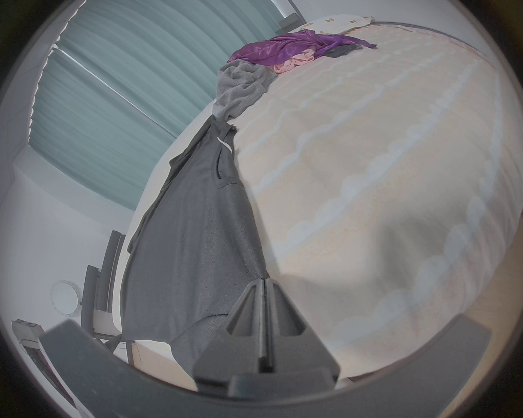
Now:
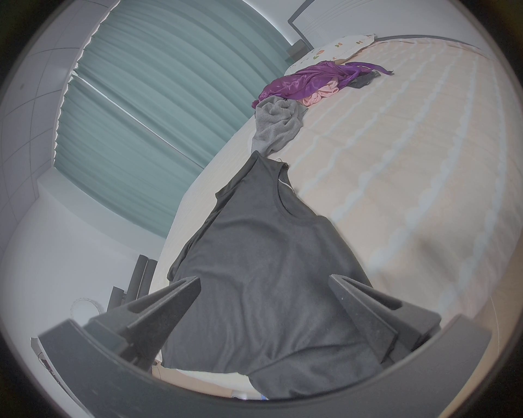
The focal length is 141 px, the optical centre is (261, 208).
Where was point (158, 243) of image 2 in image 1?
[128, 217]
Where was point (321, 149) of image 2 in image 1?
[273, 112]
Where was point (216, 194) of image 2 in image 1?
[170, 162]
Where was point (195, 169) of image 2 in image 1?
[169, 139]
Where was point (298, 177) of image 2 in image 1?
[243, 141]
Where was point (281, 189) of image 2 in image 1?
[222, 153]
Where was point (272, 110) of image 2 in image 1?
[233, 73]
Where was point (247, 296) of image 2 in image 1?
[177, 265]
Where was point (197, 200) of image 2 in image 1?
[163, 170]
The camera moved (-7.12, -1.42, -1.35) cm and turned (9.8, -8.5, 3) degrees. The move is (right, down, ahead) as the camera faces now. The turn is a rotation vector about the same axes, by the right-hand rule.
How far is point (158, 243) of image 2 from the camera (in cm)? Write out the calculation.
Same point in image 1: (128, 217)
Lens distortion: too large to triangulate
Depth ≈ 218.4 cm
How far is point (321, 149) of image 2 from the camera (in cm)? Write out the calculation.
Same point in image 1: (273, 112)
Lens distortion: too large to triangulate
Depth ≈ 25.1 cm
